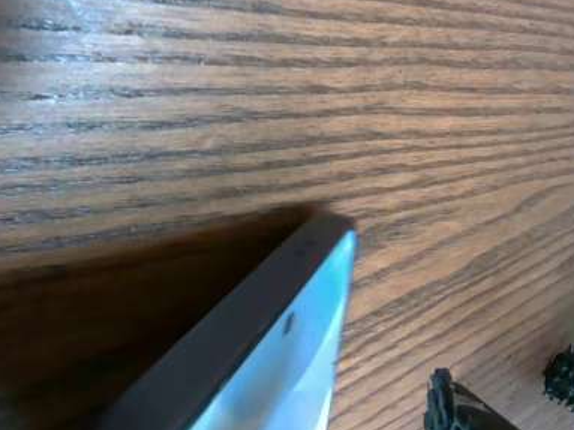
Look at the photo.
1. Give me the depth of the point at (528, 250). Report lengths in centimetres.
16.5 cm from the camera.
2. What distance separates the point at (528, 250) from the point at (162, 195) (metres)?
Close to 0.134 m.
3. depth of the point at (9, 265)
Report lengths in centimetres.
7.3 cm or so.
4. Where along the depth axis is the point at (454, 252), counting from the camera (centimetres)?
I'd say 13.9 cm.
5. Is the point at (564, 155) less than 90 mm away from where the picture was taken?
No.
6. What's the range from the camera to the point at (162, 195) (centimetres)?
The point at (162, 195) sits about 8.3 cm away.
